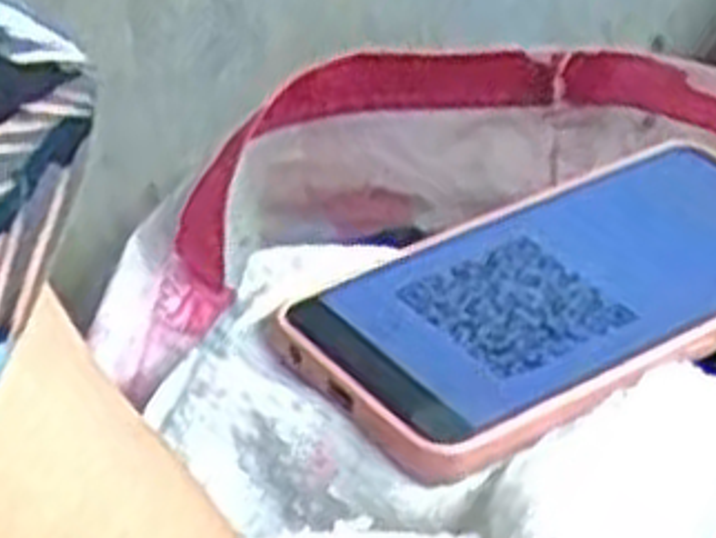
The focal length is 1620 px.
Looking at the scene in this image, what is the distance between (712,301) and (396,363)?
92 millimetres

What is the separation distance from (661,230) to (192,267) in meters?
0.185

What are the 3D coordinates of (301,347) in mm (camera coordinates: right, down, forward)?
(-15, 21, 439)

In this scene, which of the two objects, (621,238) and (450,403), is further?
(621,238)

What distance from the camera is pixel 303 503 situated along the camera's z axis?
423 mm

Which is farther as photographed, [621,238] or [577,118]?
[577,118]

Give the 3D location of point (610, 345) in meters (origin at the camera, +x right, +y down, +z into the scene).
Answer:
(0.069, 0.021, 0.442)

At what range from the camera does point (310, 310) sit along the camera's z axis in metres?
0.445

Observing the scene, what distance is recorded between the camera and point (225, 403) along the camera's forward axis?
435mm

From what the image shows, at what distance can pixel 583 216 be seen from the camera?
1.601ft

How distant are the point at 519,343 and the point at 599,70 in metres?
0.165

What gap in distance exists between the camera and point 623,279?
0.462 metres

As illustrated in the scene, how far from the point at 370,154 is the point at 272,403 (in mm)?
194

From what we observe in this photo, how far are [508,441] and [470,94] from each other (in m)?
0.208

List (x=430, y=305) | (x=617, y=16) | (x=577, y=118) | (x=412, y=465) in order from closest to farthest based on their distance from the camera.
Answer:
(x=412, y=465)
(x=430, y=305)
(x=577, y=118)
(x=617, y=16)

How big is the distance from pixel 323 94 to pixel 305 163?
0.099ft

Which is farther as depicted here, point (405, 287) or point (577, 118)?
point (577, 118)

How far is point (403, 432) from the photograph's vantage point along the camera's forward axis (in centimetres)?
41.1

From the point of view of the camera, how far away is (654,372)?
43.6cm

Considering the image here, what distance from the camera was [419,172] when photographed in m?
0.601

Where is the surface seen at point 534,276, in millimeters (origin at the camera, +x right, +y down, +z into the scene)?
(51, 2, 465)

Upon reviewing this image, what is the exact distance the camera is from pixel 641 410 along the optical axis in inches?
16.79

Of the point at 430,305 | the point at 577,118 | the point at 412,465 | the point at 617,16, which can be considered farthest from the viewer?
the point at 617,16
